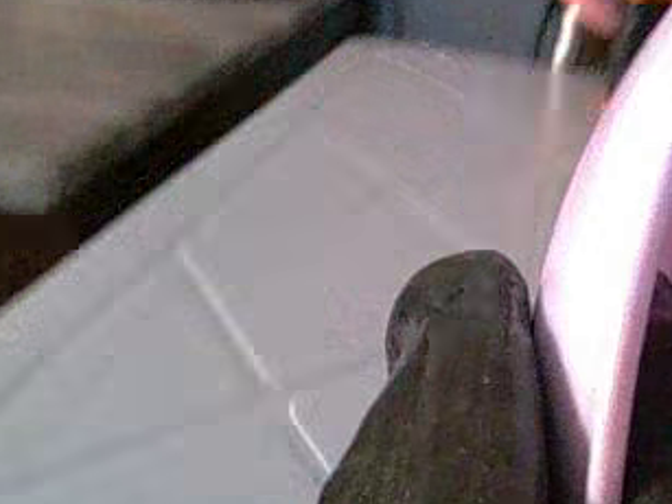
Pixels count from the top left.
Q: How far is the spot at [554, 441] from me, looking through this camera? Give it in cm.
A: 6.9 centimeters
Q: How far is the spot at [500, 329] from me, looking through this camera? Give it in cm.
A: 7.3 centimeters
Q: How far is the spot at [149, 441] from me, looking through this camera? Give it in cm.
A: 22.4 centimeters
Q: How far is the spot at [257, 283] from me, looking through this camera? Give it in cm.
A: 29.6 centimeters
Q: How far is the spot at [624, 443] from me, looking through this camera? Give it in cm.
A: 6.1 centimeters
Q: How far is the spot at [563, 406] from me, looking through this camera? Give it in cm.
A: 6.9 centimeters
